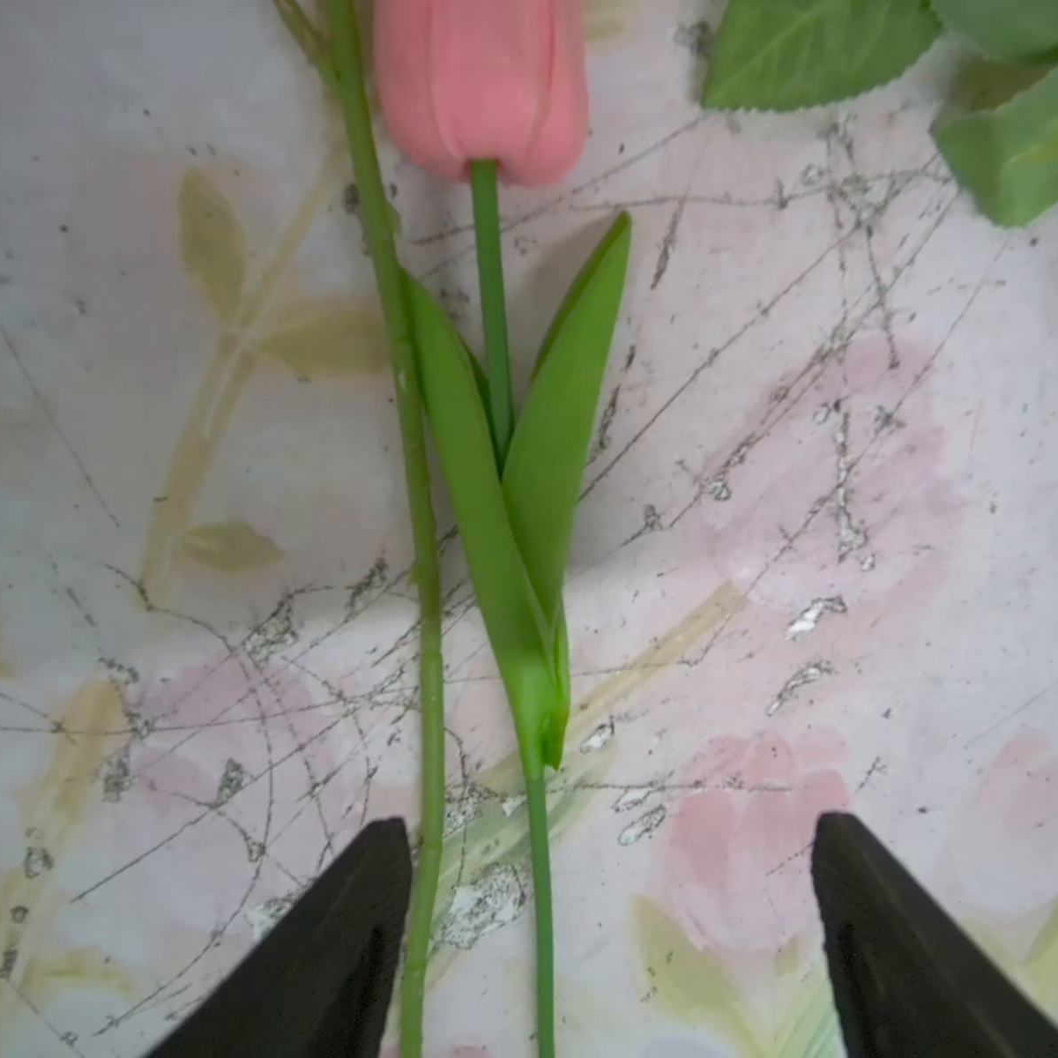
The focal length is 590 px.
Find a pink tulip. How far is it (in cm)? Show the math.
Pixel: (478, 63)
Opposite edges: (379, 92), (586, 92)
Span in pixels = 586 − 379 = 207 px
Physical span ≈ 3.4 cm
Depth = focal length × physical span ÷ span in pixels = 590 × 3.4 ÷ 207 = 9.7 cm
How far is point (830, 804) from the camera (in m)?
0.176
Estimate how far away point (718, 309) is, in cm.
13.8
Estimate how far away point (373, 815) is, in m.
0.155
